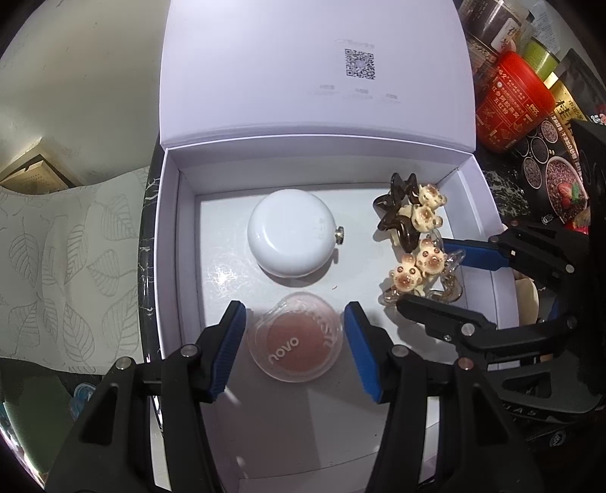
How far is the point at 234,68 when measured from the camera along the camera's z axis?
0.094 meters

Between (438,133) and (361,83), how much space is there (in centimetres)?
6.7

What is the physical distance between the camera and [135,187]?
0.443 metres

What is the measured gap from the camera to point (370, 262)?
0.161 metres

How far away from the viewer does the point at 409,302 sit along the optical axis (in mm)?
114

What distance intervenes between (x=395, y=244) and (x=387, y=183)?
0.057 metres

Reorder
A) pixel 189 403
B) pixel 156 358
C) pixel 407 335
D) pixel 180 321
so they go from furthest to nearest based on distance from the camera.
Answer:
pixel 407 335
pixel 156 358
pixel 180 321
pixel 189 403

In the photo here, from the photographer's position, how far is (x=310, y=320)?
130 mm

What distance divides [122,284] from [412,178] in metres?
0.519

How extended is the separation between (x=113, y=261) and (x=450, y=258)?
560 mm

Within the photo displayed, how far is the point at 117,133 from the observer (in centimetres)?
34.9

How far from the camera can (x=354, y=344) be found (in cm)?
9.7

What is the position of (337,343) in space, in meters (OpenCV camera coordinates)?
(0.024, 0.059, 0.128)

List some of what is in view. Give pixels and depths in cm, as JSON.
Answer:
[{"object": "round blush compact", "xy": [295, 341], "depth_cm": 12.4}, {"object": "white round case", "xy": [291, 235], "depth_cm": 12.0}]

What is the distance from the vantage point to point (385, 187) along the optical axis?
18.0 centimetres

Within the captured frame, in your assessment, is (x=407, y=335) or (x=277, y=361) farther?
(x=407, y=335)

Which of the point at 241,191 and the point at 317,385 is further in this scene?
the point at 241,191

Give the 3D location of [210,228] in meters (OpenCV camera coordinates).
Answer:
(-0.058, -0.010, 0.151)
